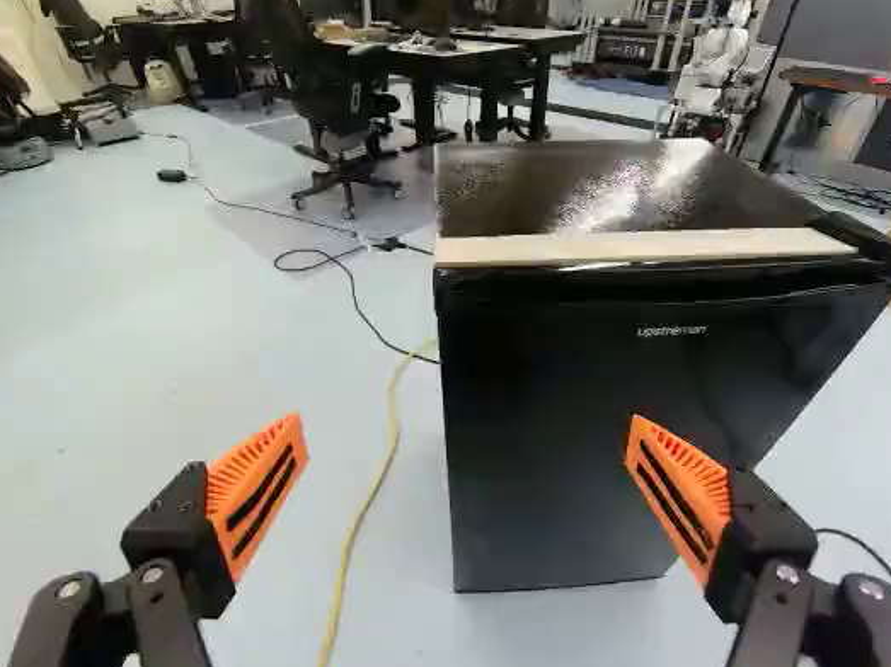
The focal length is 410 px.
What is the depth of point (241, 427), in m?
1.17
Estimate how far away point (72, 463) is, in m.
1.08
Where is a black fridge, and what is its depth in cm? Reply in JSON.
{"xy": [586, 424], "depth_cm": 49.9}
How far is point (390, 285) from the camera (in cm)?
173.8
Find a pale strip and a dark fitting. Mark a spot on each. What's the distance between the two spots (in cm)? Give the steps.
Pale strip: at (639, 247), depth ≈ 40.6 cm
Dark fitting: at (862, 240), depth ≈ 40.3 cm
Offset across the image ≈ 22.9 cm
Depth offset = 40.6 - 40.3 = 0.3 cm
Straight-line distance = sqrt(offset across the image^2 + depth offset^2) = sqrt(22.9^2 + 0.3^2) = 22.9 cm
